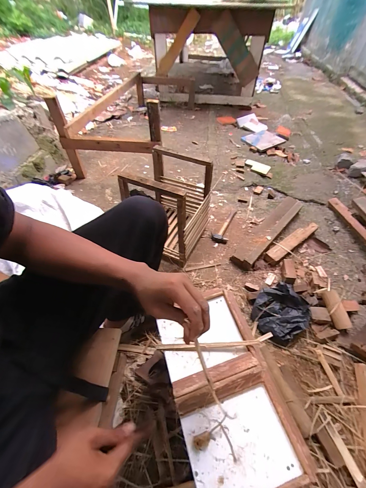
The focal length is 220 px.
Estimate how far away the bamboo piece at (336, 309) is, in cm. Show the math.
Edges: (326, 289), (344, 330)
Actual size: about 16.1 cm
Size in the image = sqrt((344 - 326)^2 + (330 - 289)^2) = 45 px
Depth = focal length * actual size / size in the image = 220 * 16.1 / 45 = 78.7 cm
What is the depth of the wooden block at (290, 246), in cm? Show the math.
Edges: (266, 261), (315, 223)
Actual size: about 29.6 cm
Size in the image = sqrt((315 - 266)^2 + (261 - 223)^2) = 62 px
Depth = focal length * actual size / size in the image = 220 * 29.6 / 62 = 105.0 cm
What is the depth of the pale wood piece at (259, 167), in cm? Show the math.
Edges: (244, 162), (269, 171)
Actual size: about 18.2 cm
Size in the image = sqrt((269 - 244)^2 + (171 - 162)^2) = 27 px
Depth = focal length * actual size / size in the image = 220 * 18.2 / 27 = 148.3 cm
